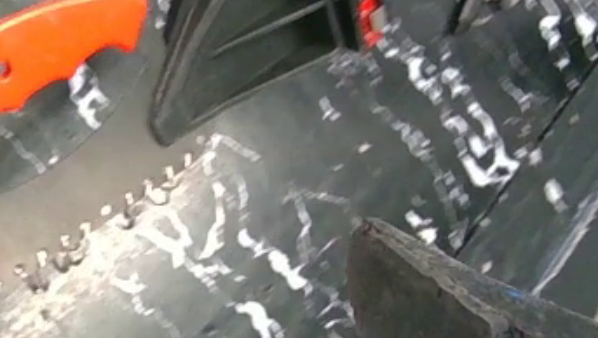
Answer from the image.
[request] how much deeper in the frame is point (412, 199) than point (271, 258)
[reply] 6.9cm
[request] Say whether point (178, 162) is located less than 60cm from the camera that shot this.
[reply] yes
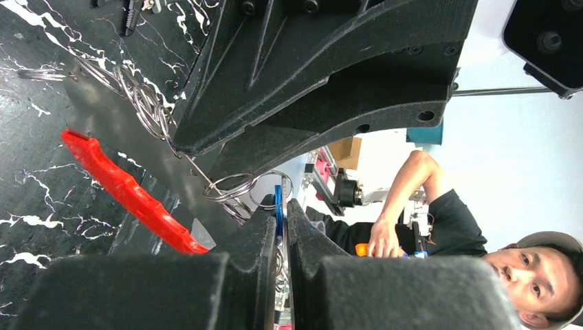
[request] Say whether point (203, 20) is located less than 92cm from the camera that shot this.
[reply] yes
